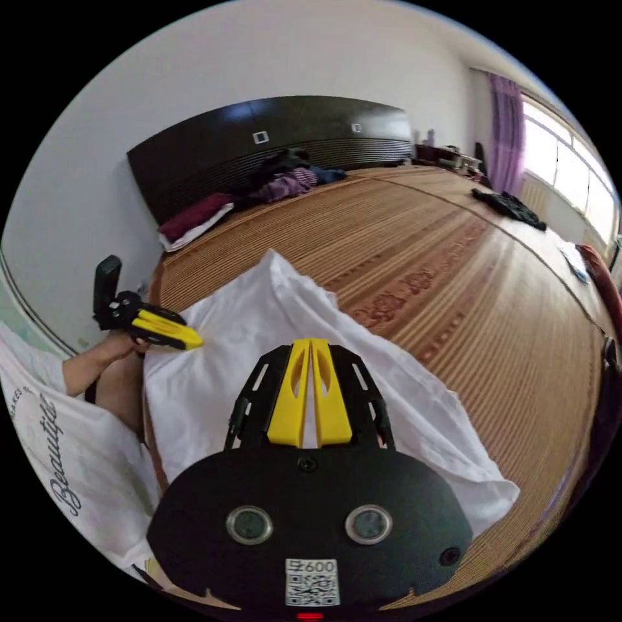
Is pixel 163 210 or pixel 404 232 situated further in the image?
pixel 163 210

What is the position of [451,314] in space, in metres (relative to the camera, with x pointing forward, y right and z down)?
(0.363, 0.348, -0.009)

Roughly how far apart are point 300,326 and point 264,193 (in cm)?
91.7

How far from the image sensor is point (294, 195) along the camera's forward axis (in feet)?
2.998

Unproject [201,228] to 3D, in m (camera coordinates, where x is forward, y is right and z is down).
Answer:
(0.790, -0.544, -0.463)

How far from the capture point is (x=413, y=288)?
0.430 meters

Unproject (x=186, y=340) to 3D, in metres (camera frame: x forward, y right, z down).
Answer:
(0.363, -0.273, 0.050)

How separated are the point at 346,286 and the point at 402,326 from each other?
17.6 cm

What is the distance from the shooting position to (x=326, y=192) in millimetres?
907

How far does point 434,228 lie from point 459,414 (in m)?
0.679

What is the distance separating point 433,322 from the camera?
363 mm

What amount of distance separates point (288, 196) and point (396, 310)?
0.924 meters

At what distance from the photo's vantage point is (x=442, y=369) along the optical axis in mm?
298

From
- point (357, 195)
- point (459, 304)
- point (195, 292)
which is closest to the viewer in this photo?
point (459, 304)

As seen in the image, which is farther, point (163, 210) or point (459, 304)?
point (163, 210)

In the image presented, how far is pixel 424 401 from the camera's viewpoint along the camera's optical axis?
26.9 cm

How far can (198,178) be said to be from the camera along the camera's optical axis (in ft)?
3.132

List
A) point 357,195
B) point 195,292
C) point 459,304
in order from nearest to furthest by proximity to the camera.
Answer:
point 459,304 → point 195,292 → point 357,195

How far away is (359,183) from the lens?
0.961 m

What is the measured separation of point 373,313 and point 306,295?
17.0cm

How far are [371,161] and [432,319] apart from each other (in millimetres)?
1951

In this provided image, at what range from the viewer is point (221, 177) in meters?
1.032

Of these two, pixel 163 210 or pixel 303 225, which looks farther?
pixel 163 210
